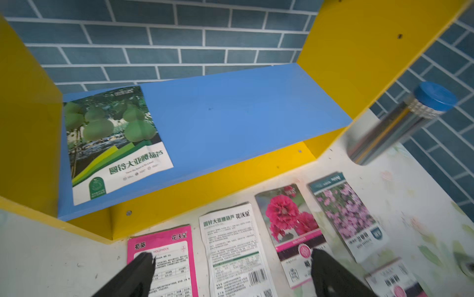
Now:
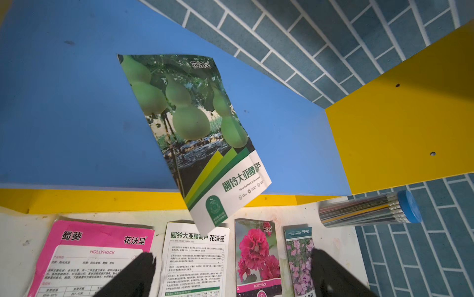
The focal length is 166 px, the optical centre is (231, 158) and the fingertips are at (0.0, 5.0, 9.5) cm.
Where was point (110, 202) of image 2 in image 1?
[154, 217]
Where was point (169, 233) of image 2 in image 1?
[202, 223]
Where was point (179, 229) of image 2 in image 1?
[208, 218]
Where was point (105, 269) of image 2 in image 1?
[166, 260]
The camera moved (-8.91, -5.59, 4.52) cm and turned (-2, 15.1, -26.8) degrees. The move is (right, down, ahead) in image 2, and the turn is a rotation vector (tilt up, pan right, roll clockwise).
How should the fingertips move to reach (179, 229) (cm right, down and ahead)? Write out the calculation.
Same point in image 1: (208, 218)
Lens distortion: small, but non-square pixels can throw off triangulation
Depth ≈ 26.6 cm
Right of the camera ≈ -8.4 cm
Down from the camera ≈ 10.5 cm
Offset = (right, down, depth) - fingertips = (-8.4, 10.5, 26.6) - (0.0, 5.0, 9.5) = (-8.4, 5.5, 17.1) cm
Between the fingers? no
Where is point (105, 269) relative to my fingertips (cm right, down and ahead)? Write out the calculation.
Same point in image 1: (166, 260)
Lens distortion: small
Without the rotation = (166, 260) rotated by (2, -15.1, 26.8) degrees = (63, 213)
Disparity in y = 213 - 269 = -56 px
Pixels from centre = 213 - 158 = 55 px
Depth = (focal length * move down - pixels from centre * move ahead) / disparity = (166 * (-5.59) - 55 * 4.52) / (-56) = (-927.94 - 248.6) / (-56) = -1176.54 / (-56) = 21.0 cm
Right of the camera ≈ -16.0 cm
Down from the camera ≈ 12.9 cm
Offset = (right, down, depth) - fingertips = (-16.0, 12.9, 21.0) - (0.0, 5.0, 9.5) = (-16.0, 7.9, 11.5) cm
Between the fingers? no
